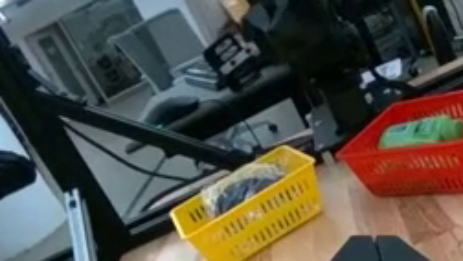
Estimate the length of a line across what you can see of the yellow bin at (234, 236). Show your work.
Actual size ≈ 14.0 cm
Opposite edges: (194, 243), (315, 171)
Size in the image = √((315 − 194)² + (243 − 171)²) = 141 px
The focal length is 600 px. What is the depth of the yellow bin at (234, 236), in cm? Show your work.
Depth = focal length × actual size / size in the image = 600 × 14.0 / 141 = 59.6 cm
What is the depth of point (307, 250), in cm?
56.7
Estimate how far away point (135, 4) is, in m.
4.30
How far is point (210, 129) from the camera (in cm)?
109.1
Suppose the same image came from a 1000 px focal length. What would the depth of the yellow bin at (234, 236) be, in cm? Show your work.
Depth = focal length × actual size / size in the image = 1000 × 14.0 / 141 = 99.3 cm
